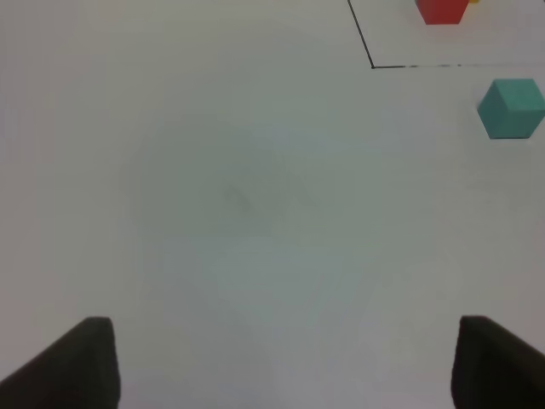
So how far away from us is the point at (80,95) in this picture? Around 47.0 centimeters
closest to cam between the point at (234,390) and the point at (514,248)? The point at (234,390)
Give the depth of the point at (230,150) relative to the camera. Around 44.3 centimeters
